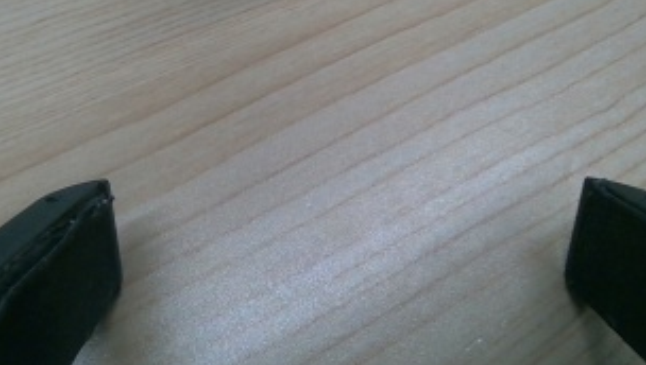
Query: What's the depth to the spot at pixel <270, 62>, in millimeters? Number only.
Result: 126
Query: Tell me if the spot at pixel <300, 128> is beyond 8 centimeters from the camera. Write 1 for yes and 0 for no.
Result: 1
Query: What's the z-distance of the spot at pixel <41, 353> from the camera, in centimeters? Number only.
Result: 6.2
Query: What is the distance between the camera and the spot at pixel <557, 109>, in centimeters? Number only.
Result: 12.6
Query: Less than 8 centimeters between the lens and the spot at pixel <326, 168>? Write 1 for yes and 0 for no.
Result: 0
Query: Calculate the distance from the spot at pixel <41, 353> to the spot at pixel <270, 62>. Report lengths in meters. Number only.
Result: 0.089
